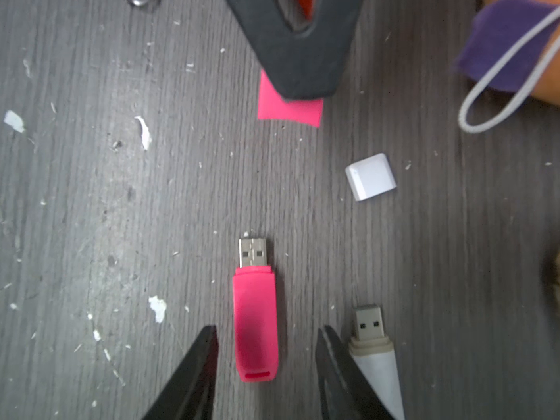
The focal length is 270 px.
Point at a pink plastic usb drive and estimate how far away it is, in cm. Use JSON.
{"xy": [256, 317], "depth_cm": 11.0}
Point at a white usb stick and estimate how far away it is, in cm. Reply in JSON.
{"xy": [371, 342], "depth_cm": 11.5}
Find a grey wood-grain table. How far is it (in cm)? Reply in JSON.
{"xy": [70, 193], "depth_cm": 12.3}
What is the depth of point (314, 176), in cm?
12.7
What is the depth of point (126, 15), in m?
0.13
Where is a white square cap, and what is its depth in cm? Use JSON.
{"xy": [371, 177], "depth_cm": 12.0}
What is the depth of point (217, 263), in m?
0.12
